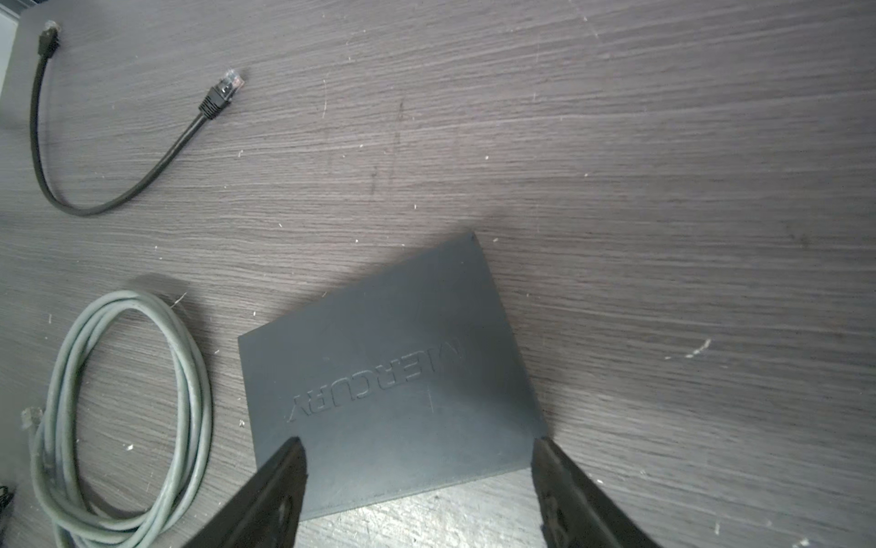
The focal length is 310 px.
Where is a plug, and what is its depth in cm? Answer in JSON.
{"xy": [220, 94], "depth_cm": 25.2}
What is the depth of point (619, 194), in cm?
15.6
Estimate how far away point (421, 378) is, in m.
0.15
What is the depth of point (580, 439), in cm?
14.7
